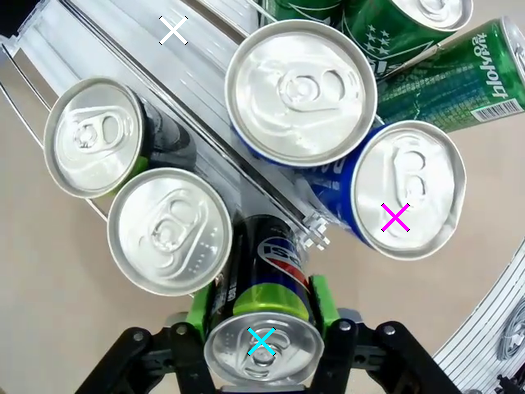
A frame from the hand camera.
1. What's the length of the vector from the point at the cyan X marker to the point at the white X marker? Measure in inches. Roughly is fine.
9 in
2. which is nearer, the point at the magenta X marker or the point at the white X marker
the point at the magenta X marker
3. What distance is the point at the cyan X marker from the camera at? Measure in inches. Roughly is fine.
4 in
